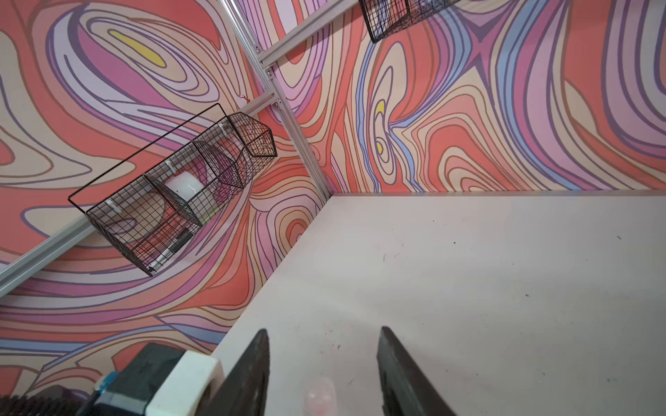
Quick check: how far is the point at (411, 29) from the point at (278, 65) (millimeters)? Around 387 mm, point to point.
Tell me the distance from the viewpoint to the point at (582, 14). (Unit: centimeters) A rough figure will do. The point at (582, 14) sits about 33 cm away.
